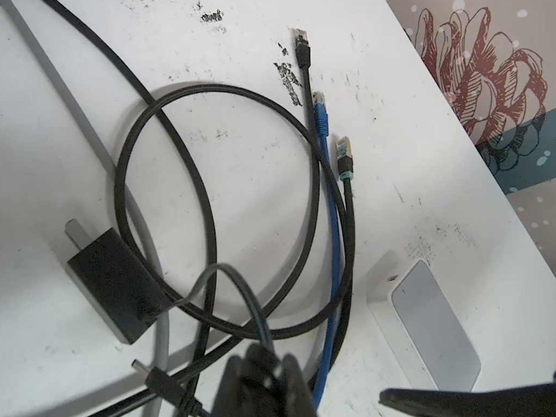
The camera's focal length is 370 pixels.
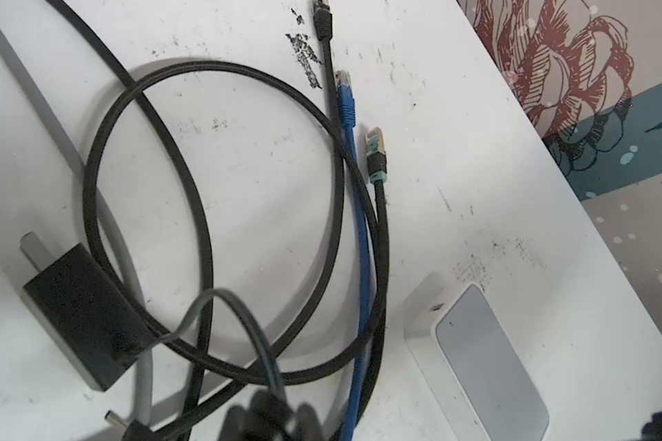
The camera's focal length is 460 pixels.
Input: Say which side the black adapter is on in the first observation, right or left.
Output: left
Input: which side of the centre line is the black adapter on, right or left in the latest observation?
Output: left
